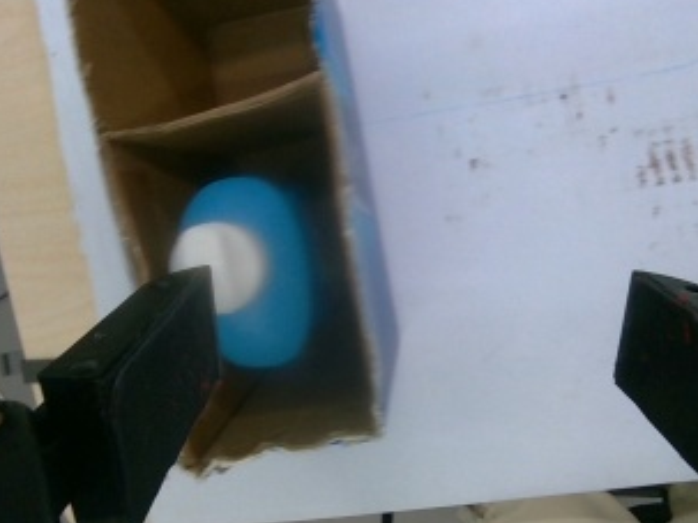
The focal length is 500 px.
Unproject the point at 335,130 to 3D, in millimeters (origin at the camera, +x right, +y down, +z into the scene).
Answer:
(-5, -52, 198)

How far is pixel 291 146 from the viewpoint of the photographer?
0.35 meters

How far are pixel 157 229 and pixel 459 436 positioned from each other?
0.886 ft

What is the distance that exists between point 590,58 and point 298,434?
31.0cm

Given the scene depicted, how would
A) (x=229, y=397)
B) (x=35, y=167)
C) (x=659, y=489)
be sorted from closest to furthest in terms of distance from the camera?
(x=229, y=397) < (x=35, y=167) < (x=659, y=489)

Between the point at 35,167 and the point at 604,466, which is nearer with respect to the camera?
the point at 604,466

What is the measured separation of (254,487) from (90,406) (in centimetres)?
38.1

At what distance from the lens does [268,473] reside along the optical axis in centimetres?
40.2

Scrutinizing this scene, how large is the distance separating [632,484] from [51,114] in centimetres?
53.8

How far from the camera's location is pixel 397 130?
0.36m

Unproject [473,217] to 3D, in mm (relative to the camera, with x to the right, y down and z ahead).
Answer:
(90, -32, 359)

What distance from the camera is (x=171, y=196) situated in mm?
256

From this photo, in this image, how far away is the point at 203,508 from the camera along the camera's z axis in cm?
41.2

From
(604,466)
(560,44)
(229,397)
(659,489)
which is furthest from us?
(659,489)

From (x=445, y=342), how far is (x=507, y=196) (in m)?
0.12

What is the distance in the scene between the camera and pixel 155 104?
0.26 m

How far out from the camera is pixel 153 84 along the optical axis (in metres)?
0.26

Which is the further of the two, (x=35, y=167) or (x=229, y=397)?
(x=35, y=167)

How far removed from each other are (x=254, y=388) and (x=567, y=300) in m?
0.23

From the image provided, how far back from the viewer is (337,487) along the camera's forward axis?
396 mm

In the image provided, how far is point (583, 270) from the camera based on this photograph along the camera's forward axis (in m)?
0.35

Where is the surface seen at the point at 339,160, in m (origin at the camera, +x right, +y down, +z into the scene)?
(-0.003, -0.040, 0.200)

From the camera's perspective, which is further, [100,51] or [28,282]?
[28,282]
